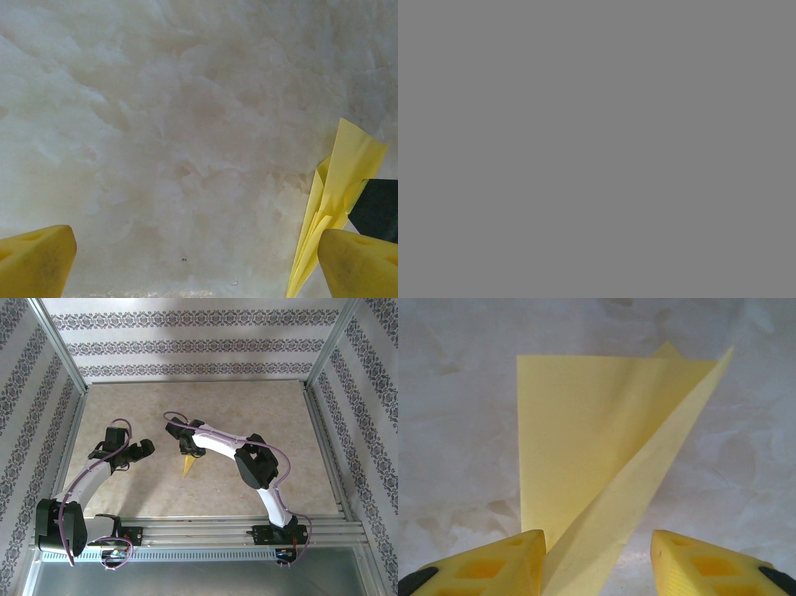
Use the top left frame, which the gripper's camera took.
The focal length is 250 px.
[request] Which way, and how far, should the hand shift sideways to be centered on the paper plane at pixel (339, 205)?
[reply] Right 159 millimetres.
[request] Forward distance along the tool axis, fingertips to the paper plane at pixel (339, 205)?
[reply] 148 millimetres.
